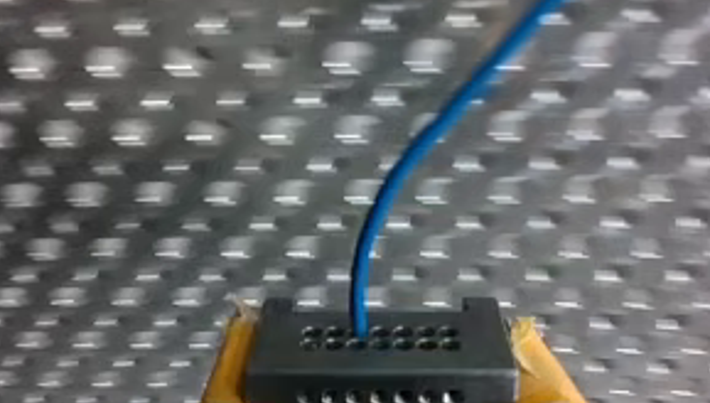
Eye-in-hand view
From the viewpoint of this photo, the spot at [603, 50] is eighteen centimetres away.
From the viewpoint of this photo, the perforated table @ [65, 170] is twenty-one centimetres away.
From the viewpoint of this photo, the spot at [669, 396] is twenty-five centimetres away.
